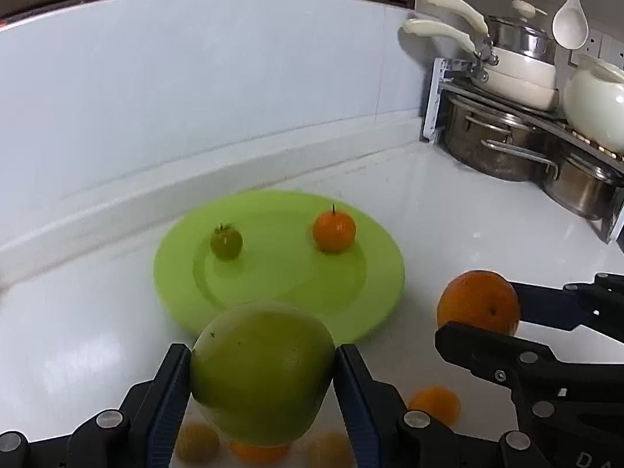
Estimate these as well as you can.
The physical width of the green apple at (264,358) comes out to 44mm.
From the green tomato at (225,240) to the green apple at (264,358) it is 232mm.
